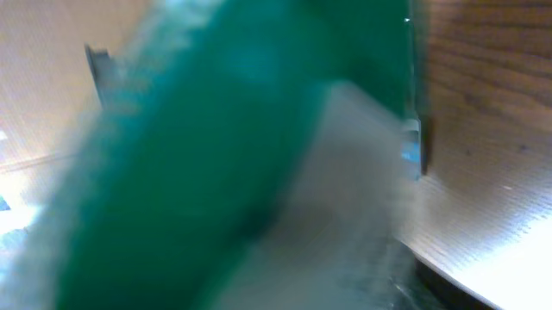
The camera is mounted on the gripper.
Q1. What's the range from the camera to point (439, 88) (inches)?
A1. About 9.3 in from the camera.

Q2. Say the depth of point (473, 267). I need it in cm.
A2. I'd estimate 25.6 cm.

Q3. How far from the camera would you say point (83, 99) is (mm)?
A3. 746 mm.

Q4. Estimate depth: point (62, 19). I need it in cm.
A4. Approximately 66.2 cm.

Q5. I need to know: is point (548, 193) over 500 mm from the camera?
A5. no

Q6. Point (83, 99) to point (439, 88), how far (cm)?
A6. Just about 83.4 cm.

